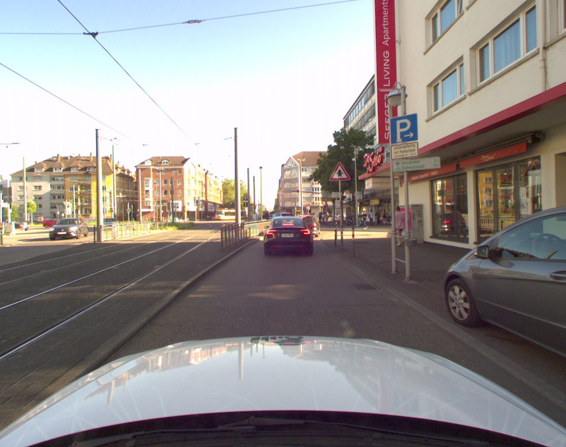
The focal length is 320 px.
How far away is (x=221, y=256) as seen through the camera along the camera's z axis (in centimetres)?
1094

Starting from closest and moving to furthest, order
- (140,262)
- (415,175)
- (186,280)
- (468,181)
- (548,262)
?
(548,262) < (186,280) < (140,262) < (468,181) < (415,175)

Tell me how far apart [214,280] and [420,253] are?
722 centimetres

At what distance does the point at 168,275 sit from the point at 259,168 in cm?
1557

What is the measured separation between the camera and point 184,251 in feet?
42.9

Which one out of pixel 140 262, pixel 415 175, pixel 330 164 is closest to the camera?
pixel 140 262

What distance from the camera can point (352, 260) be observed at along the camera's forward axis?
10299 mm

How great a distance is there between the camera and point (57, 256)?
1215 cm

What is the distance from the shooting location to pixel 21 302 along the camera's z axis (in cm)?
563

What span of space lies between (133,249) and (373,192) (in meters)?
37.7

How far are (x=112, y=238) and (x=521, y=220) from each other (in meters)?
20.0

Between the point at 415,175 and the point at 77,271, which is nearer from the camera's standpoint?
the point at 77,271

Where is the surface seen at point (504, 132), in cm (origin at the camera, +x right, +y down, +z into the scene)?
(550, -224, 825)

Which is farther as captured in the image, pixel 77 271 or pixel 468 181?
pixel 468 181

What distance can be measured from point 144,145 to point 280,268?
13.6 metres

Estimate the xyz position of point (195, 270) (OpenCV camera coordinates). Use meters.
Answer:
(-2.25, 1.19, 8.24)

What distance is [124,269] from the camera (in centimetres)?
889

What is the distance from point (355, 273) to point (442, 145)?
182 inches

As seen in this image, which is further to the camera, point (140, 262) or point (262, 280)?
point (140, 262)

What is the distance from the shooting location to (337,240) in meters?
17.4

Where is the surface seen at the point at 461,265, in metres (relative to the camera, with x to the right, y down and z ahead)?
(2.33, 0.54, 4.37)

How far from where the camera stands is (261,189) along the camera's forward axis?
72.8ft

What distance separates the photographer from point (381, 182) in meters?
17.2
